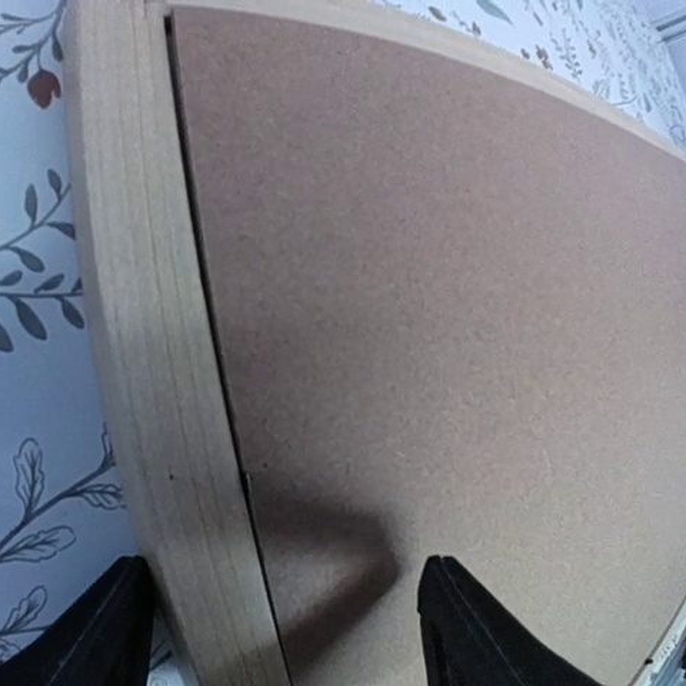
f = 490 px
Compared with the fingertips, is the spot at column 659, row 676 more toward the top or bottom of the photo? bottom
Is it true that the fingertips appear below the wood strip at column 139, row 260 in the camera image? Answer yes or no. yes
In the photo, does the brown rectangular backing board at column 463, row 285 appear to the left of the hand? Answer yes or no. no
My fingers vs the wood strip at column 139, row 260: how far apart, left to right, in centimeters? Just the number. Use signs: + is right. -3.0
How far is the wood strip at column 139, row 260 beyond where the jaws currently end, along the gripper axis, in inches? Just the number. 1.2
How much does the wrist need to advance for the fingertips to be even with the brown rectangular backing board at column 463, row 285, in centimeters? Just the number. 7.0
